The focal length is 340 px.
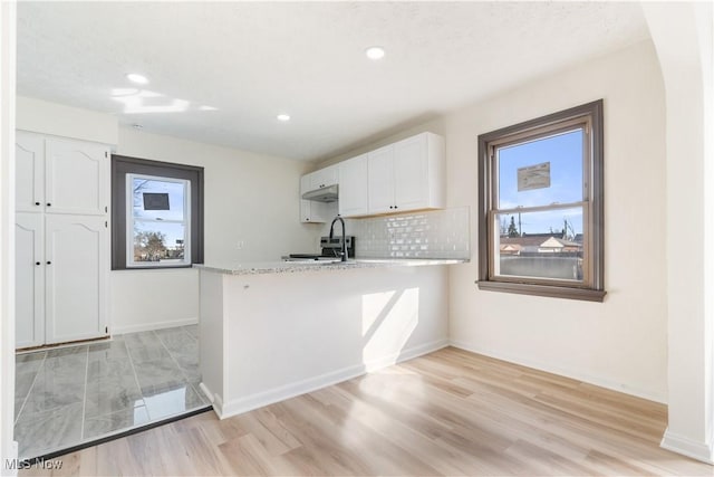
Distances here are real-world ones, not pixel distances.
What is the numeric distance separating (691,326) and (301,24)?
277 centimetres

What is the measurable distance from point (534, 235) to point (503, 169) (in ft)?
2.30

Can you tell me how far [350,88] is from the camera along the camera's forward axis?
304 cm

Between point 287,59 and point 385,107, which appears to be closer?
point 287,59

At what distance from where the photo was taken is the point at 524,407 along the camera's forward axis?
222cm

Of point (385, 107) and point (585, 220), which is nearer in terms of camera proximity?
point (585, 220)

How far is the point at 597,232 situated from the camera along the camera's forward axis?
2553 millimetres

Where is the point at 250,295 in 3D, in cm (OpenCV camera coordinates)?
(-70, 37, 221)

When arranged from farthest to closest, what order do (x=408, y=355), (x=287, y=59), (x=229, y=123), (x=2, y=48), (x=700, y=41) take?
(x=229, y=123), (x=408, y=355), (x=287, y=59), (x=700, y=41), (x=2, y=48)

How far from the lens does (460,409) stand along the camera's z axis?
219 cm

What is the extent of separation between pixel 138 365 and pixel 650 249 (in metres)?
4.15

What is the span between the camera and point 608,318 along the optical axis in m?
2.52

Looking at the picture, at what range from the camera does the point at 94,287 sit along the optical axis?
3.74m

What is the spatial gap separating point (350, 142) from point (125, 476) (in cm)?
405

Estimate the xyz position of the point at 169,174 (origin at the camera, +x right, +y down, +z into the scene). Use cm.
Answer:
(-246, -83, 441)

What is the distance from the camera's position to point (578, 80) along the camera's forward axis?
269 cm

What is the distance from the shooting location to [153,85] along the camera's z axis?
2.97 m

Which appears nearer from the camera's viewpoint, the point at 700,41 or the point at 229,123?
the point at 700,41

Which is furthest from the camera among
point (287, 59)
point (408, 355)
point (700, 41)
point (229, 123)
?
point (229, 123)

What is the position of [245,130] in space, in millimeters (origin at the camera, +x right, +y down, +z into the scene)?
(-1359, -1325, 4133)

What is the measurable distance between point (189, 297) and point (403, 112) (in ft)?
11.9

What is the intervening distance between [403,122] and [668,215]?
267 centimetres

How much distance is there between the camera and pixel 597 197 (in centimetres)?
255
